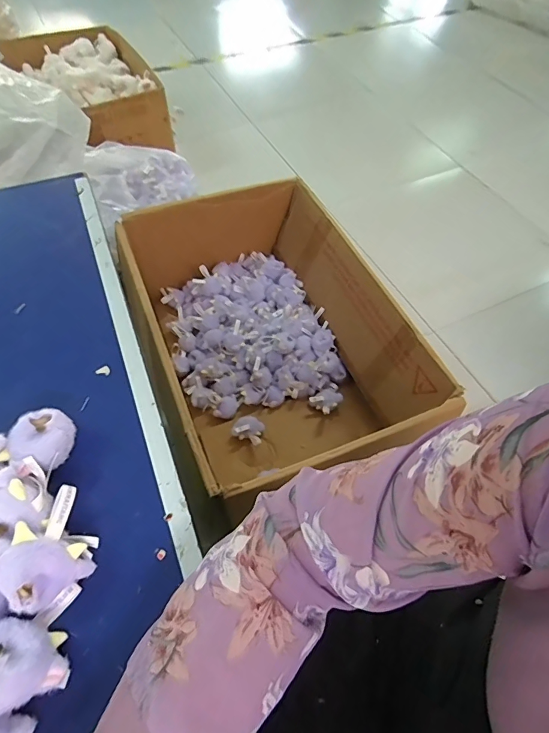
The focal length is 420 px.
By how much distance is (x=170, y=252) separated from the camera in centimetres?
110.3

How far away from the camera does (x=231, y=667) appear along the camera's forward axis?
0.878 feet

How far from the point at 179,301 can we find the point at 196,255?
0.441 ft

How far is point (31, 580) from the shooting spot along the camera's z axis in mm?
310

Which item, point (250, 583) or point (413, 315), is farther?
point (413, 315)

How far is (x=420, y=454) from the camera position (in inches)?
10.34

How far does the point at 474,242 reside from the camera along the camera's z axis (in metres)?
1.471

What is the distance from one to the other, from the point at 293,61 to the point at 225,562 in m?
2.278

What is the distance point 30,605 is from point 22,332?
0.957 ft

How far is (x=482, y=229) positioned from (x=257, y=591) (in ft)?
4.871

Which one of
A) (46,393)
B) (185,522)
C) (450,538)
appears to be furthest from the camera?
(46,393)

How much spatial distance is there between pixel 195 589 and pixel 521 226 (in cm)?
153.2

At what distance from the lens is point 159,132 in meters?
1.345

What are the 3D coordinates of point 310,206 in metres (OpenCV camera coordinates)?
(0.087, -0.387, 1.009)

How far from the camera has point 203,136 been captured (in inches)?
66.20

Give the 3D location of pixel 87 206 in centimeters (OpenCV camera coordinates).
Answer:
(-26.6, -22.8, 59.6)

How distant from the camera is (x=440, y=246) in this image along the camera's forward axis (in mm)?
1556

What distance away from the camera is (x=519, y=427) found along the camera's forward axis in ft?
0.712

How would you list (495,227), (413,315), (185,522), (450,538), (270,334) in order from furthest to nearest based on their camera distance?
(495,227)
(413,315)
(270,334)
(185,522)
(450,538)

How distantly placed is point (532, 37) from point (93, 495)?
2875 mm

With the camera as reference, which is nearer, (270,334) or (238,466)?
(238,466)

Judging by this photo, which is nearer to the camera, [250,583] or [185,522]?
[250,583]

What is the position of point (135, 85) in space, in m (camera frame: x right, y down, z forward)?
(-0.441, -0.892, 1.329)
